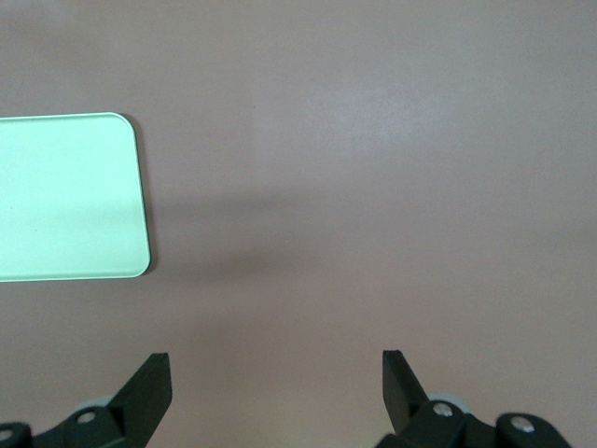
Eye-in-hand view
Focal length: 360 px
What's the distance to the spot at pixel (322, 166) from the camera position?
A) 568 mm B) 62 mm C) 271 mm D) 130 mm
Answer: A) 568 mm
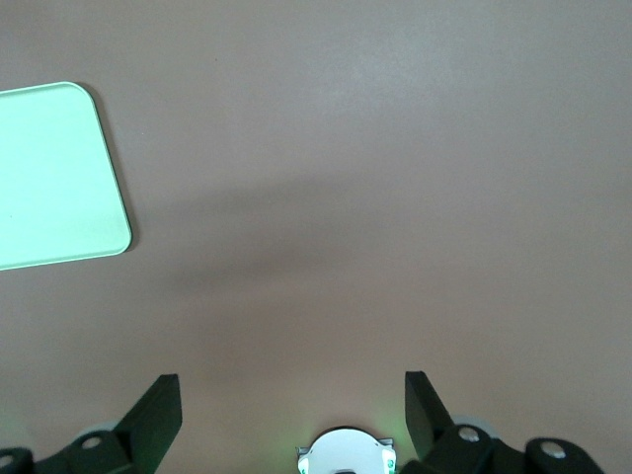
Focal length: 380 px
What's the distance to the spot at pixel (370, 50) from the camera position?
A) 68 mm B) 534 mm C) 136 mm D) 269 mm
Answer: B) 534 mm
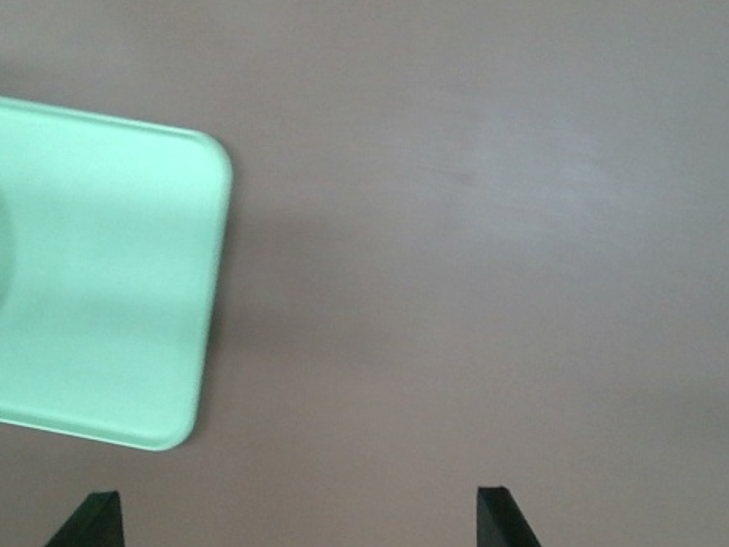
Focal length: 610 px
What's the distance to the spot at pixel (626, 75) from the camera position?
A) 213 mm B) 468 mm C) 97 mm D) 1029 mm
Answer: B) 468 mm
